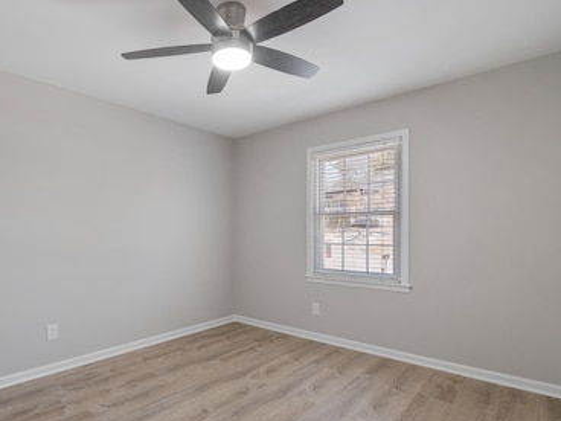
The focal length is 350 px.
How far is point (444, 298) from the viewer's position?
334cm

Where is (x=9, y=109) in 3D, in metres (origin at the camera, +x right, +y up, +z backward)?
(-2.24, 0.83, -2.62)

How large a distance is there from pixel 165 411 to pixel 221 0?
266 cm

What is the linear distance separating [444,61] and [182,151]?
8.99 ft

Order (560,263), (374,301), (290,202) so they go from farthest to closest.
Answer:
(290,202) → (374,301) → (560,263)

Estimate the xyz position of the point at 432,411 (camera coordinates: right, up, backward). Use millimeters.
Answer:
(1025, -1410, -2537)

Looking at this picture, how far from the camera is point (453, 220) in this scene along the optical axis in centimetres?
334

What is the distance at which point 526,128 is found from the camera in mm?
3076

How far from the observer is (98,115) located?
10.7 ft

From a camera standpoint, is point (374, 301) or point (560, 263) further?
point (374, 301)

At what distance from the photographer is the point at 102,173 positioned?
3261 millimetres

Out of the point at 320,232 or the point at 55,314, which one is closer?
the point at 55,314

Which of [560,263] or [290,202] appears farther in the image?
[290,202]

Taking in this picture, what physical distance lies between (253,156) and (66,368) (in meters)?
3.24

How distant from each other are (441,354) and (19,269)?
3766mm

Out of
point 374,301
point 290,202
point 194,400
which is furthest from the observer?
point 290,202

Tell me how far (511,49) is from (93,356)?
14.2 ft

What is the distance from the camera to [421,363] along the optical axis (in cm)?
339

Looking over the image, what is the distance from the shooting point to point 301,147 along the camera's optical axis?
4303 mm

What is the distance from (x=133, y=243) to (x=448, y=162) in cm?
315

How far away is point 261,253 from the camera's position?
4.56 meters

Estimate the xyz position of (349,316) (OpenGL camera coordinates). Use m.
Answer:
(0.70, -1.16, -3.83)

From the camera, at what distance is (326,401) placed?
8.44ft
